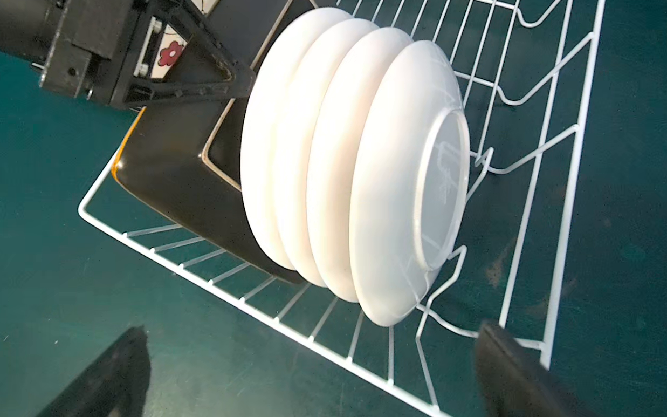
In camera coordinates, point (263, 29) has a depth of 22 cm.
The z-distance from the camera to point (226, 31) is 20 cm.
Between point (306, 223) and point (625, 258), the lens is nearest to point (306, 223).
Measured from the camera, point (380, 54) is 22 cm away.
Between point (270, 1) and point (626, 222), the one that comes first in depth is point (270, 1).
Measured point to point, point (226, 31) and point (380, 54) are 10 cm apart.
